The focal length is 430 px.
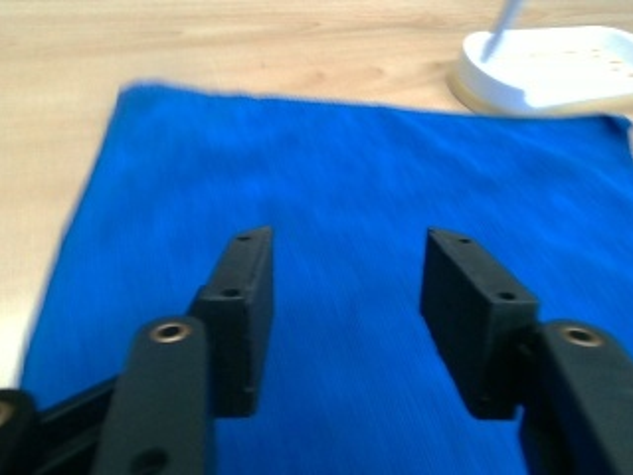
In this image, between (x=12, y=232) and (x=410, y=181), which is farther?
(x=410, y=181)

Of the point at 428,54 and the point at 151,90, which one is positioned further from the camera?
the point at 428,54

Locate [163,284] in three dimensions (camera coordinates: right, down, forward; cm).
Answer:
(-6.4, 1.9, 17.7)

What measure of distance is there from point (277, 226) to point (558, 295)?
0.430 ft

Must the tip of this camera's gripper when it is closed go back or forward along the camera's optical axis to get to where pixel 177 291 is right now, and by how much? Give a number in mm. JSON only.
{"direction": "forward", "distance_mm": 62}

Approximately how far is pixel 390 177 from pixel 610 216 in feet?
0.390

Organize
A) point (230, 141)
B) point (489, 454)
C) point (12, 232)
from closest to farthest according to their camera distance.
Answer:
point (489, 454) → point (12, 232) → point (230, 141)

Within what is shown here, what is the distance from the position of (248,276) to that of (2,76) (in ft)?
0.808

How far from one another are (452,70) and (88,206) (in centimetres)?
26.4

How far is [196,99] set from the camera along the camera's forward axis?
0.780 ft

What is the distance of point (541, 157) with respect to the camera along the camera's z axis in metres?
0.246

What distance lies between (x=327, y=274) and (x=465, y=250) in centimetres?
9.9

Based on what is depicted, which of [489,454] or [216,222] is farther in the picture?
[216,222]

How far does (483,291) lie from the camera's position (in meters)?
0.076

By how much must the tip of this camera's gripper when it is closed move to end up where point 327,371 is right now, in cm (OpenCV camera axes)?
(-0.4, 4.2, 4.6)

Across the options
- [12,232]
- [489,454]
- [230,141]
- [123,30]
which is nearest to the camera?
[489,454]

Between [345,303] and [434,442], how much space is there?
6.0 cm

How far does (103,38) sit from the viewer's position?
0.904ft

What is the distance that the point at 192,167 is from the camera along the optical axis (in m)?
0.213

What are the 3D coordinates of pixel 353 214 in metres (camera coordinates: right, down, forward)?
(0.018, -0.011, 0.208)

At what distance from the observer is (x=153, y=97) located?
0.235 metres

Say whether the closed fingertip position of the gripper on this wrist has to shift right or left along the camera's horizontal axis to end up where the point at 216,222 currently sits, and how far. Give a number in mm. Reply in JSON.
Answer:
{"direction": "left", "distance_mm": 54}

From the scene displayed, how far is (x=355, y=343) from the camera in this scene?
0.168 m

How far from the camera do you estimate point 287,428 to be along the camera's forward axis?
146mm

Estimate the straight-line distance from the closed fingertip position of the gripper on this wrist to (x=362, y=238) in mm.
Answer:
88

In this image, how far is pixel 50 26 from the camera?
273 mm

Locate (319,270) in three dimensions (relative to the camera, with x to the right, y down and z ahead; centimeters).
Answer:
(0.1, 1.4, 18.6)
